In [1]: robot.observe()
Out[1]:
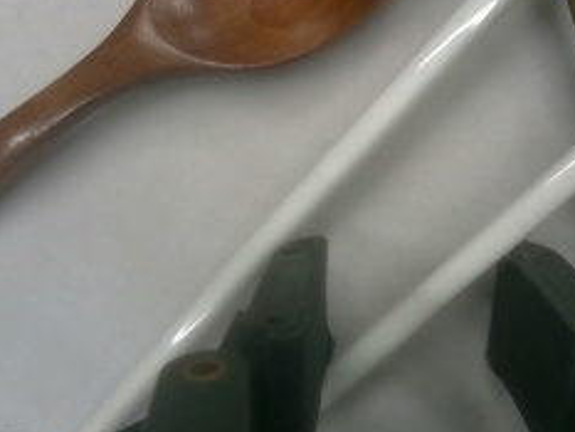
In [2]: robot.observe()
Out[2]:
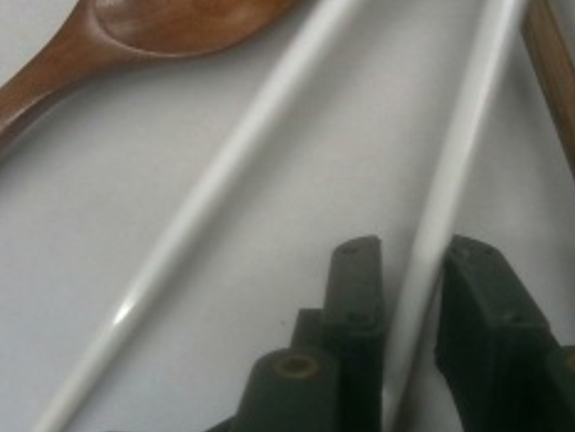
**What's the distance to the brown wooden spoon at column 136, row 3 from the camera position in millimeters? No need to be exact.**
About 115 millimetres

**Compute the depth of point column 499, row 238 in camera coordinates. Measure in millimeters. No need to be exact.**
About 106 millimetres

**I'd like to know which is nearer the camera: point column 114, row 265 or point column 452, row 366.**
Point column 452, row 366

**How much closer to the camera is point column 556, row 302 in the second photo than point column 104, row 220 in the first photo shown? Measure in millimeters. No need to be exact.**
21 millimetres

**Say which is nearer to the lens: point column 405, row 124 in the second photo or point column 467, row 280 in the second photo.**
Point column 467, row 280 in the second photo

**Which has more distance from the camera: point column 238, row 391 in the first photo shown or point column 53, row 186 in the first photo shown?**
Point column 53, row 186 in the first photo shown

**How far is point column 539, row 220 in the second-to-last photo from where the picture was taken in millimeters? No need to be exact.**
About 101 millimetres

